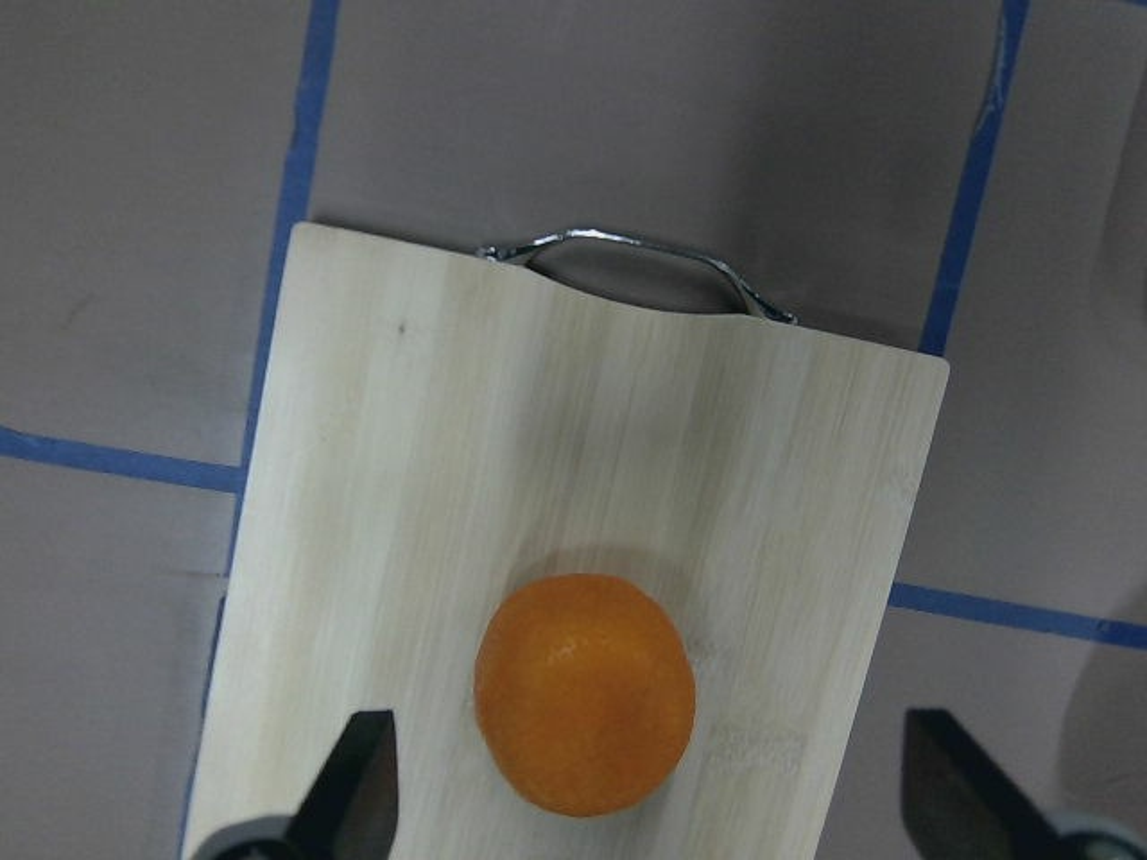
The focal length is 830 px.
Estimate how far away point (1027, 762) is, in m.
0.34
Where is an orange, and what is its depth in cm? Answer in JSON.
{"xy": [583, 676], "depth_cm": 24.6}
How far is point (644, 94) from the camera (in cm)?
29.6
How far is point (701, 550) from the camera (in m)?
0.31
